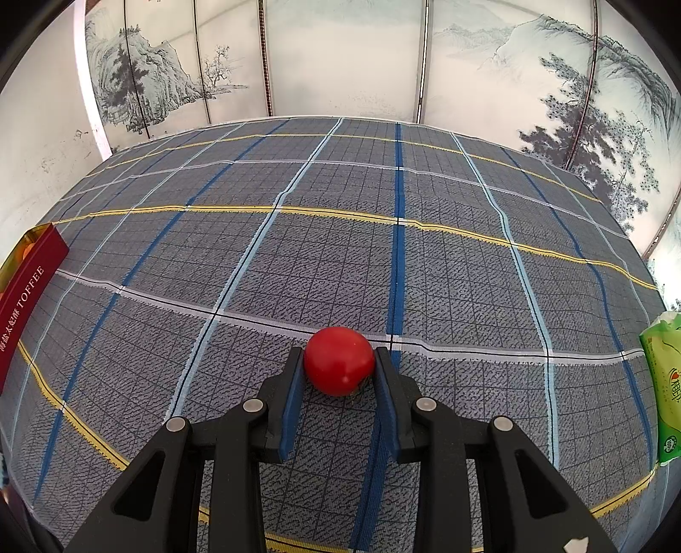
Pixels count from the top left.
To end up at the round red tomato at (339,367), does the checked cloth at (341,238) have to move farther from the camera or closer to it?
Closer.
Is the round red tomato at (339,367) too wide to fit between the fingers when they open to 7 cm? True or false?
False.
Answer up or down. In the frame, which way is the checked cloth at (341,238) from the round red tomato at (339,367)?
Up.
